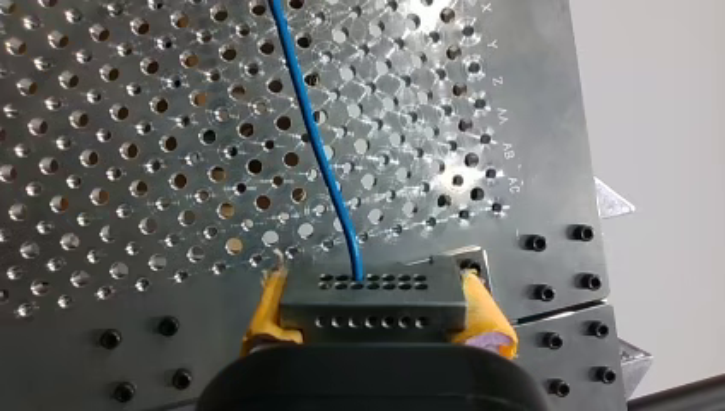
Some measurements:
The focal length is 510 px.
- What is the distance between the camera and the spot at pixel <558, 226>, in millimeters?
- 305 millimeters or so.
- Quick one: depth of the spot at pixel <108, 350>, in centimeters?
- About 27.6 centimeters.
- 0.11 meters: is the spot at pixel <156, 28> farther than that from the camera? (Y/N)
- Y
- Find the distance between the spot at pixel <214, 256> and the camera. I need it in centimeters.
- The camera is 27.9 centimeters from the spot at pixel <214, 256>.
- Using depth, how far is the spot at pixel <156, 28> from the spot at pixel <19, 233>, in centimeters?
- About 12.6 centimeters apart.
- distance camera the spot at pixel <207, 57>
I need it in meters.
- Approximately 0.268 meters.
